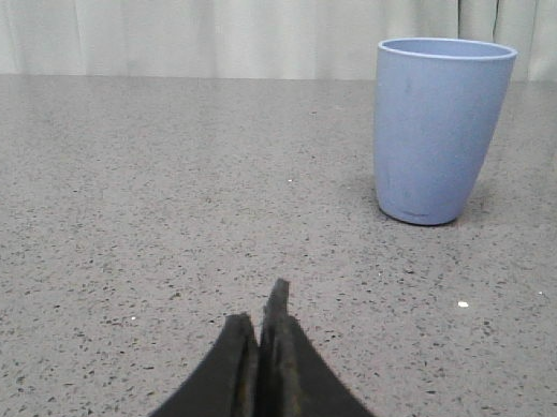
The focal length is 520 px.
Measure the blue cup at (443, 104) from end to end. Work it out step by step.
Physical size ≈ 12.0 cm
Endpoints: (435, 224), (448, 39)
Apparent size = √((448 - 435)² + (224 - 39)²) = 185 px
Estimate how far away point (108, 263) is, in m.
0.291
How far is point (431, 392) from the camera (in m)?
0.208
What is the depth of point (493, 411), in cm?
20.0
